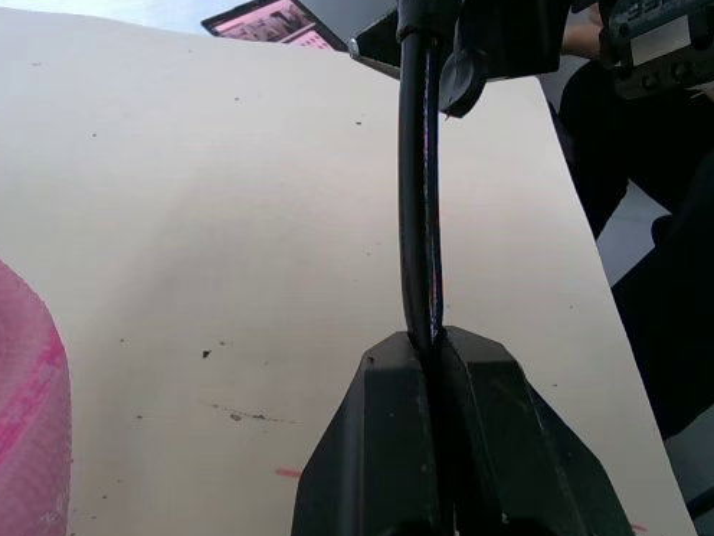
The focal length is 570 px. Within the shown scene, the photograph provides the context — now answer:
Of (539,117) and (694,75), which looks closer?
(694,75)

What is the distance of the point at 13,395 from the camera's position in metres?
0.10

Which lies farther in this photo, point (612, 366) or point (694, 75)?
point (612, 366)

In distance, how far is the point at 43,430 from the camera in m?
0.10

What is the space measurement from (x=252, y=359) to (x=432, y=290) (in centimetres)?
15.3

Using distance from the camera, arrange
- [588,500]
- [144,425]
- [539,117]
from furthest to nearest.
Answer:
[539,117], [144,425], [588,500]

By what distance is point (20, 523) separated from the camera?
0.09m

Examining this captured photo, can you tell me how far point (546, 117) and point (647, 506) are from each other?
1.248 ft

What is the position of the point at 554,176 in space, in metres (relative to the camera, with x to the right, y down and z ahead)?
(0.141, -0.065, 0.404)

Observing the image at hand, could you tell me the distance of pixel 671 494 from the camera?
19.8cm

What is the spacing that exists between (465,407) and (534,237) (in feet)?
0.92

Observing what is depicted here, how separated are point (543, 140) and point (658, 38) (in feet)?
1.02

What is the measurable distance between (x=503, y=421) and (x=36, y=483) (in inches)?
3.05

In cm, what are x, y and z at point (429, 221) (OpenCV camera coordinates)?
(1.3, -0.8, 9.8)

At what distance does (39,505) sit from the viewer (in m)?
0.09

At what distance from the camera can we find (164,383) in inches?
8.65

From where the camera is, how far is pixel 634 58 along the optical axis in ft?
0.54

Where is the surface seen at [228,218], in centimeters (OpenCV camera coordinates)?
(-6.9, -2.7, 31.5)

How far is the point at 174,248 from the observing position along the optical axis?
28.8cm

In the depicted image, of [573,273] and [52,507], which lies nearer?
[52,507]

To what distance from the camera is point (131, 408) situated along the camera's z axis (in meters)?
0.21

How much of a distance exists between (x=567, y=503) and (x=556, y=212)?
32.3 centimetres

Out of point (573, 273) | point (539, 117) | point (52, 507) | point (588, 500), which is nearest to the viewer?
point (588, 500)
